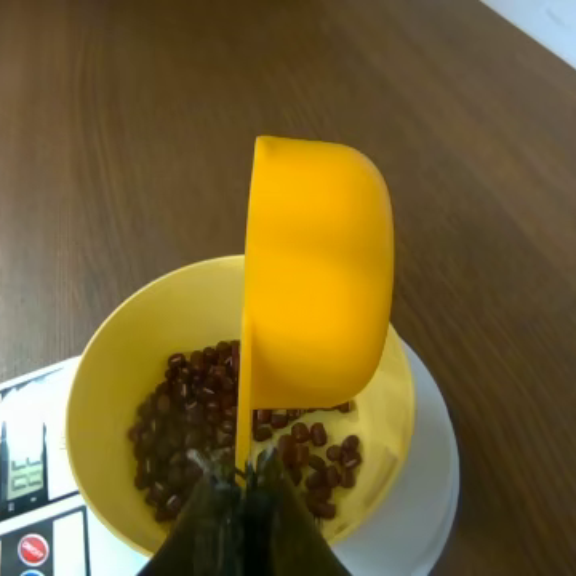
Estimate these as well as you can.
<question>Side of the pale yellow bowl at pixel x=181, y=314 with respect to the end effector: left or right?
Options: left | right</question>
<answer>left</answer>
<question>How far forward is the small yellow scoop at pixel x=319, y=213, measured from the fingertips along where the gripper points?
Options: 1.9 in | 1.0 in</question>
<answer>1.0 in</answer>
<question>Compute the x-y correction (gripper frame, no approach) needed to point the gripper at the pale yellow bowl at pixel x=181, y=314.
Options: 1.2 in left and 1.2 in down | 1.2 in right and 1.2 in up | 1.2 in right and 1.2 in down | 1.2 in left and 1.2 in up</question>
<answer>1.2 in left and 1.2 in down</answer>
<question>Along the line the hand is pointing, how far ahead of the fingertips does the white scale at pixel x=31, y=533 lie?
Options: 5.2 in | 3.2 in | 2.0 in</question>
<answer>3.2 in</answer>
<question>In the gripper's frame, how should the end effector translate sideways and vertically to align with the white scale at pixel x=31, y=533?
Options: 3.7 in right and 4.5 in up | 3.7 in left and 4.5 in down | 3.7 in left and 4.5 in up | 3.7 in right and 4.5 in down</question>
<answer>3.7 in left and 4.5 in down</answer>
